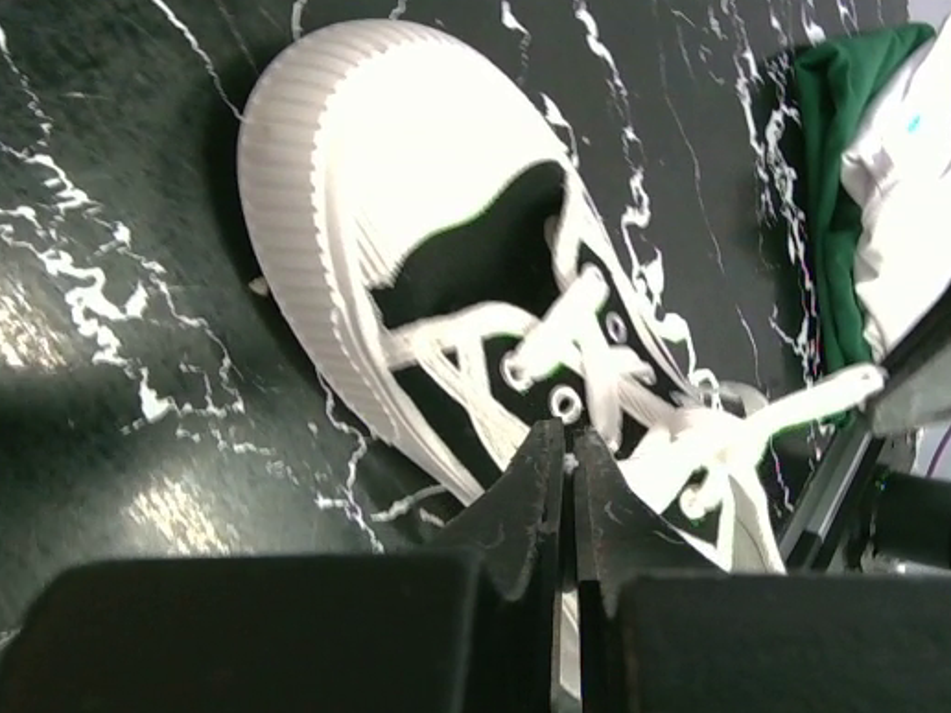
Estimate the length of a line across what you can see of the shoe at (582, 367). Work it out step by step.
Physical size: about 18.9 cm
Endpoints: (249, 102), (768, 515)
Size in the image = sqrt((768 - 249)^2 + (515 - 102)^2) = 663 px
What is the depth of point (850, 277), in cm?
42.7
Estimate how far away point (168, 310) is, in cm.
16.3
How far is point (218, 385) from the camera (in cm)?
17.2
